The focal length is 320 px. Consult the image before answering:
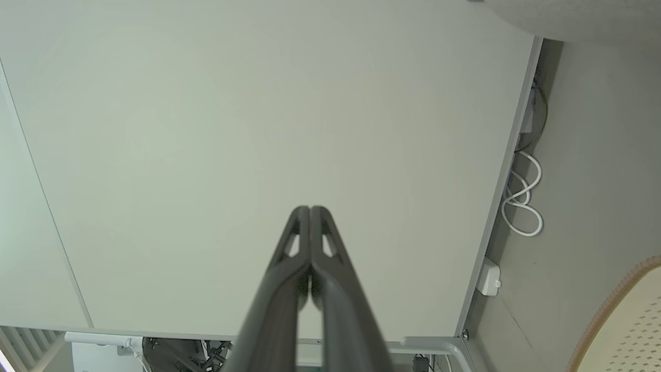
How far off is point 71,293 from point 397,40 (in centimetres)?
114.6

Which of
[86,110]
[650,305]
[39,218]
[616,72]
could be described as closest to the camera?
[650,305]

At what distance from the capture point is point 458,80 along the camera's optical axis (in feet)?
2.299

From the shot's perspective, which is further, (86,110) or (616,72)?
(86,110)

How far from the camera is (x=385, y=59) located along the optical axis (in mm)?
676

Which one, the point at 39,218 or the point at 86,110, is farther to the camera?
the point at 39,218

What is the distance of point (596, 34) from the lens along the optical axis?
26.3 cm

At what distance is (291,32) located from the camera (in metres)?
0.647

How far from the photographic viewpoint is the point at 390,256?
878 millimetres

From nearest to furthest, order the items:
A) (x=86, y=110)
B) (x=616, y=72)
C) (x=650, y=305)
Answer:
(x=650, y=305) → (x=616, y=72) → (x=86, y=110)

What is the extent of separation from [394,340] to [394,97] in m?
0.764

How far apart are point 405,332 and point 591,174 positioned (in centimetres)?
67.8

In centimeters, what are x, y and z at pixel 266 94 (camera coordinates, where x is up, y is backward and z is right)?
(19.9, -69.3, -14.0)

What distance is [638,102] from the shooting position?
52.9cm

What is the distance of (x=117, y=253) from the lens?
842mm

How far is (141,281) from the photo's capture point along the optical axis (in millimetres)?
888

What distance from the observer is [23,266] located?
85.1 cm

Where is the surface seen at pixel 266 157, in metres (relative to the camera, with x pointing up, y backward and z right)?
(0.068, -0.750, -0.154)

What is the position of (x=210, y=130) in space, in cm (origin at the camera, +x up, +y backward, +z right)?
(12.8, -71.6, -27.7)

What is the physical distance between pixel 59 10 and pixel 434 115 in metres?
0.813

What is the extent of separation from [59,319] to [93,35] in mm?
903

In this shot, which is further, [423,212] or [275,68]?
[423,212]

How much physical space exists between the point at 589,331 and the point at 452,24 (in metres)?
0.580
